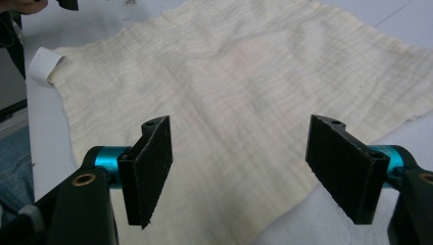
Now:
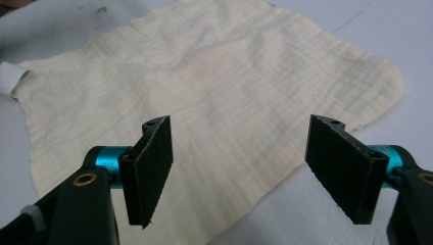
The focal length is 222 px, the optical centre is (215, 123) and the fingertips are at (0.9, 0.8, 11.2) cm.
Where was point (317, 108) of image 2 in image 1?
[366, 99]
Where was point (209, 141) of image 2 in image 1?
[257, 127]
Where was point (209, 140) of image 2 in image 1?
[257, 126]
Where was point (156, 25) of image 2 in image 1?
[189, 16]
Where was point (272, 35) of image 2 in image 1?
[312, 27]
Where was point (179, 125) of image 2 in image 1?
[224, 111]
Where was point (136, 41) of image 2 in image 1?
[170, 31]
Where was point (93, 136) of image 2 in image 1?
[134, 120]
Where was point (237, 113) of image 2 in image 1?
[283, 102]
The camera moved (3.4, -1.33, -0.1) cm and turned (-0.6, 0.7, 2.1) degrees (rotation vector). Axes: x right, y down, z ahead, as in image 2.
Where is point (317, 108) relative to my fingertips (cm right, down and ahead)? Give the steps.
Same point in image 1: (366, 99)
Lens distortion: small
Without the rotation = (366, 99) rotated by (0.6, -0.7, -2.1) degrees = (361, 91)
Disparity in x = 361 − 317 = 44 px
Pixels from centre = 361 − 215 = 146 px
Depth = (focal length × move right − pixels from centre × move ahead) ÷ disparity = (222 × 3.4 − 146 × (-0.1)) ÷ 44 = (754.8 − (-14.6)) ÷ 44 = 769.4 ÷ 44 = 17.5 cm
Right of the camera = (x − centre x) × depth ÷ focal length = (317 − 215) × 17.5 ÷ 222 = 8.0 cm
Down from the camera = (y − centre y) × depth ÷ focal length = (108 − 123) × 17.5 ÷ 222 = -1.2 cm
From the fingertips = (right, down, depth) − fingertips = (8.0, -1.2, 17.5) − (0.9, 0.8, 11.2) = (7.1, -2.0, 6.3) cm
Would the fingertips close on that exact spot? no
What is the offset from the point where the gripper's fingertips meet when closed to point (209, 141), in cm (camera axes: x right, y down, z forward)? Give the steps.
Same point in image 1: (257, 127)
Lens distortion: small
Without the rotation = (257, 127) rotated by (0.6, -0.7, -2.1) degrees = (254, 123)
Disparity in x = 254 − 209 = 45 px
Pixels from centre = 254 − 215 = 39 px
Depth = (focal length × move right − pixels from centre × move ahead) ÷ disparity = (222 × 3.4 − 39 × (-0.1)) ÷ 45 = (754.8 − (-3.9)) ÷ 45 = 758.7 ÷ 45 = 16.9 cm
Right of the camera = (x − centre x) × depth ÷ focal length = (209 − 215) × 16.9 ÷ 222 = -0.5 cm
Down from the camera = (y − centre y) × depth ÷ focal length = (141 − 123) × 16.9 ÷ 222 = 1.4 cm
From the fingertips = (right, down, depth) − fingertips = (-0.5, 1.4, 16.9) − (0.9, 0.8, 11.2) = (-1.4, 0.6, 5.7) cm
Would the fingertips close on that exact spot? no
